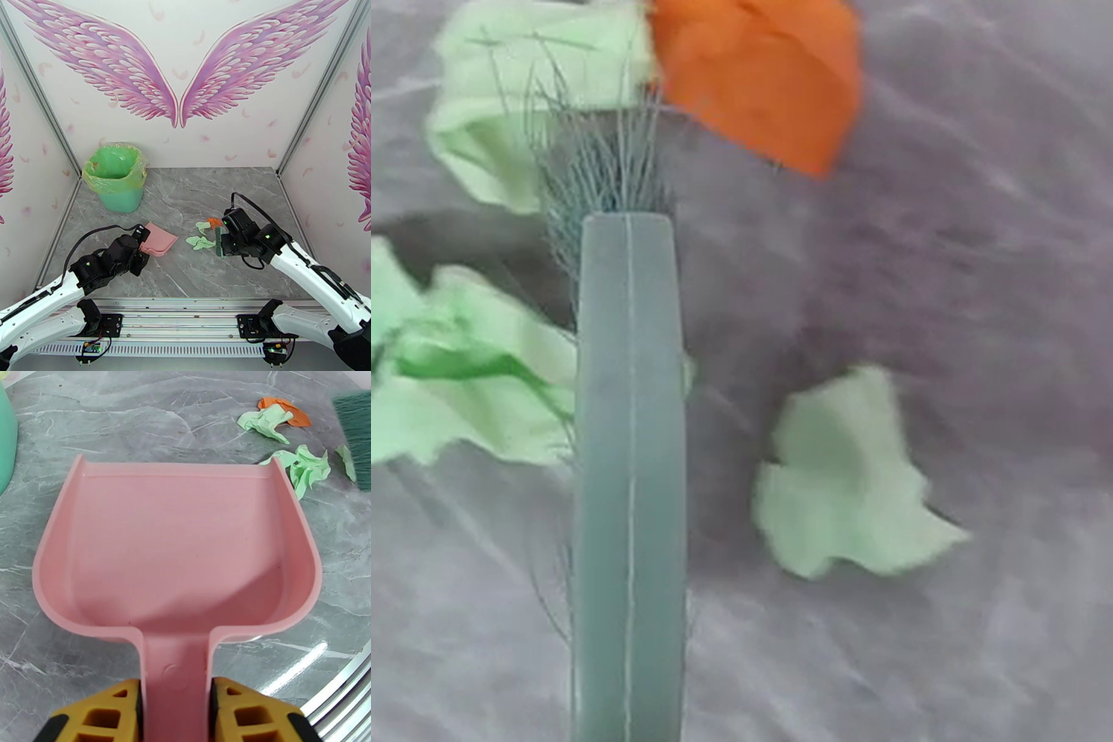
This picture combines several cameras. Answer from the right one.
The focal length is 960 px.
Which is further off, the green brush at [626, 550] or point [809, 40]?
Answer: The more distant is point [809, 40].
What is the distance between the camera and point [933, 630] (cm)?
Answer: 24.7 centimetres or so.
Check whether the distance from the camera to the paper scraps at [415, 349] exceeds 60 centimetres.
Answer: no
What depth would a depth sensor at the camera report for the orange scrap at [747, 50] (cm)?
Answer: Approximately 25.3 centimetres.
